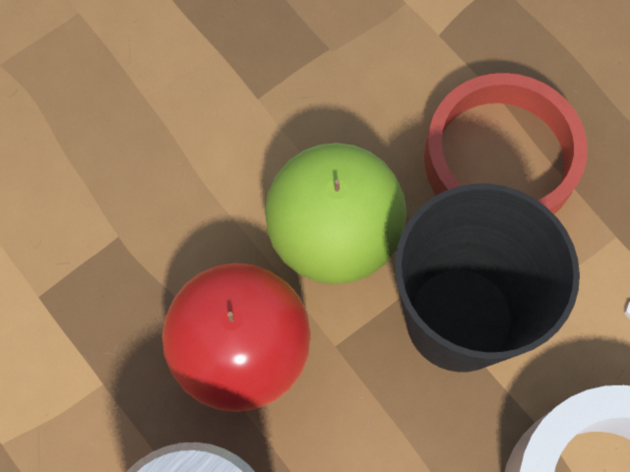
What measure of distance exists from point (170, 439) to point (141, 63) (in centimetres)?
23.2

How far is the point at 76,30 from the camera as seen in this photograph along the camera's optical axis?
622 millimetres

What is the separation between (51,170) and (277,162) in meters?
0.134

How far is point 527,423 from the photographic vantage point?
540mm

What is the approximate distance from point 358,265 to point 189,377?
0.343ft

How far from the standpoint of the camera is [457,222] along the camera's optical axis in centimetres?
51.3

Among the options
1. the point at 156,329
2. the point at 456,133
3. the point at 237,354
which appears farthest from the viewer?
the point at 456,133

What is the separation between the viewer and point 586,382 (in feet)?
1.797

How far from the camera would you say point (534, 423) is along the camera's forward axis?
0.540m

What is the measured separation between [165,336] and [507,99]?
0.253 metres

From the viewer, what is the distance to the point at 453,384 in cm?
54.7

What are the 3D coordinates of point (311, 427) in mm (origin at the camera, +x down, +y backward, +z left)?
(104, -539, 2)

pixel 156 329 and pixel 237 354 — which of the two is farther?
pixel 156 329

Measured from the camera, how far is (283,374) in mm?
495

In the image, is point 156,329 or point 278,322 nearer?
point 278,322

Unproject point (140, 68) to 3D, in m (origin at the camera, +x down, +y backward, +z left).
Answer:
(-0.104, -0.613, 0.108)

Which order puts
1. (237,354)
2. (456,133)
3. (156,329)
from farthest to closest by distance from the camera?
1. (456,133)
2. (156,329)
3. (237,354)

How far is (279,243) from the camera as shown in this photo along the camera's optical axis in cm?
52.6

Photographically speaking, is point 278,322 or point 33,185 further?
point 33,185

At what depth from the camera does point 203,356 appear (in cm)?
48.5

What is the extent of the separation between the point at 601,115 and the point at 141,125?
28.0 centimetres

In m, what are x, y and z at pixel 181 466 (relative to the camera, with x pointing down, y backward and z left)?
(0.099, -0.425, 0.057)

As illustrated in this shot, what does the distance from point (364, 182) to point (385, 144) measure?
8.9 cm
